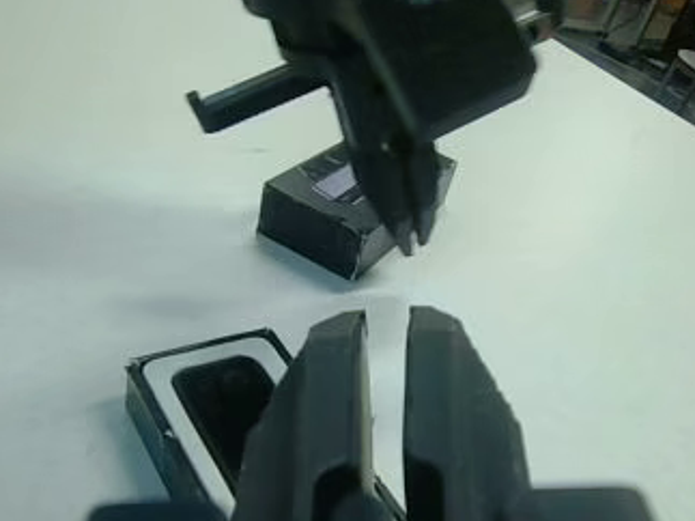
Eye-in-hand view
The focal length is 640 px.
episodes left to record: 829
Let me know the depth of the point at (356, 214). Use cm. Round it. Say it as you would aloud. Twenty-nine centimetres
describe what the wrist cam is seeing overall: A pale tabletop with two dark boxes on it, one with a light inner panel and a dark rounded cutout, the other with a light label on top. The camera's own gripper fingers fill the bottom of the view, and another dark robot arm or gripper reaches in from the top. Some blurry dark background shows past the table edge at top right.
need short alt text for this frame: Two dark grippers over boxes on a pale table
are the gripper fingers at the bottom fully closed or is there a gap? There's a gap between them, so they're not fully closed.
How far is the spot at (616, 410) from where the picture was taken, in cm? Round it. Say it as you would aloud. Twenty-six centimetres
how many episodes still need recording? There are 829 episodes left to record.
